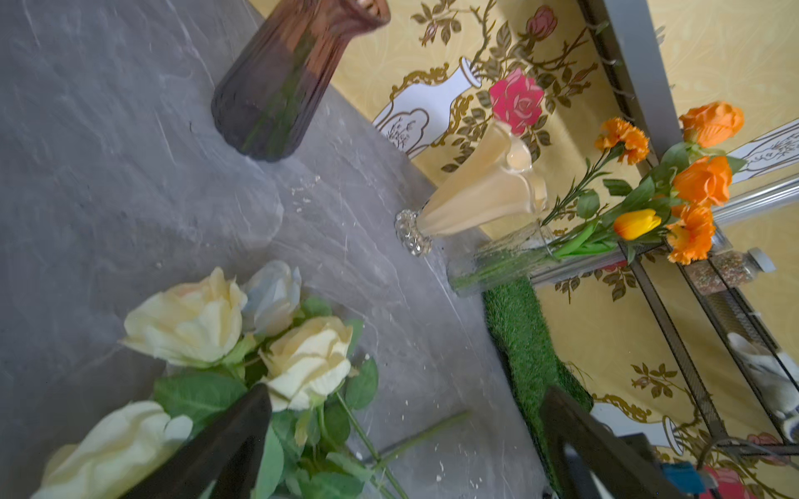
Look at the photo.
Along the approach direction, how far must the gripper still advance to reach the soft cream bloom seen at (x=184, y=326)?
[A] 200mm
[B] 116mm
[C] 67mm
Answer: C
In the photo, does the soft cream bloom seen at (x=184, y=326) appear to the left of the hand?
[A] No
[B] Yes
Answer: B
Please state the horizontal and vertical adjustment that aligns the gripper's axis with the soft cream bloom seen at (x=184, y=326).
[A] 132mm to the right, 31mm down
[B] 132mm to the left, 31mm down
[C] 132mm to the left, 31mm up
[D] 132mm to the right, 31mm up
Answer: B
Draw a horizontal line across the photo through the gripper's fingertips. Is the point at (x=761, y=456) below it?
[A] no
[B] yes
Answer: B
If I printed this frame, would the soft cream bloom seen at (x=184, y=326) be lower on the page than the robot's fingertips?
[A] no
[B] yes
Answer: A
